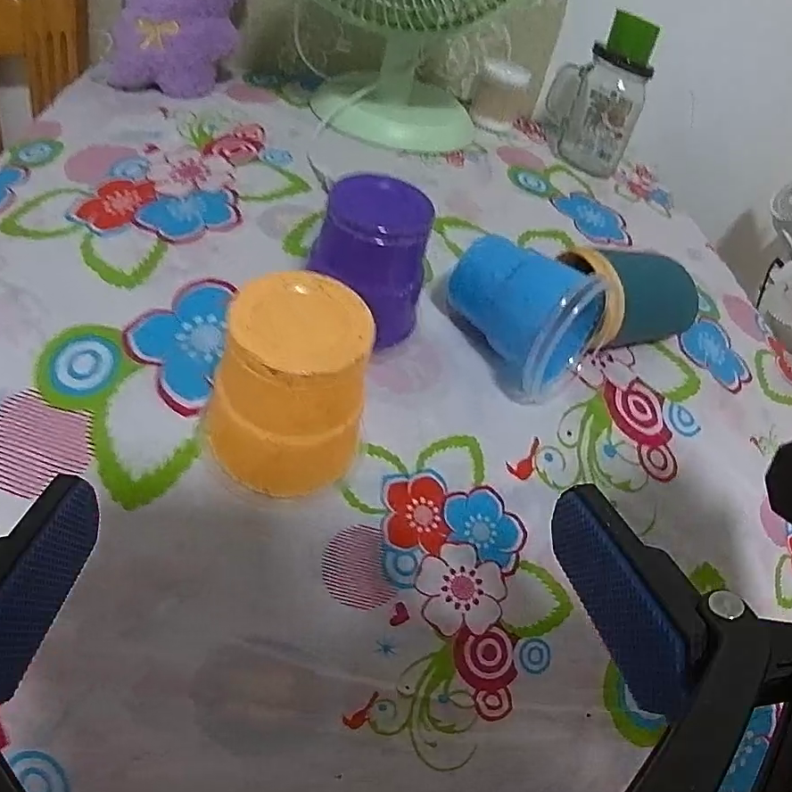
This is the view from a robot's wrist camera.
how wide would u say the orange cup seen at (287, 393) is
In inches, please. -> About 2.2 inches, judging by the image.
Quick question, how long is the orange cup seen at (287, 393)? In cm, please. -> It comes to about 9.1 centimetres.
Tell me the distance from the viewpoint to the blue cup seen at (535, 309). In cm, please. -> 25.9 centimetres.
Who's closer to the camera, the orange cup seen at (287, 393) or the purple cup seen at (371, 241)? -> Should be the orange cup.
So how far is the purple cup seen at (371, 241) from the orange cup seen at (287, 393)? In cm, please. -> 9.5 centimetres
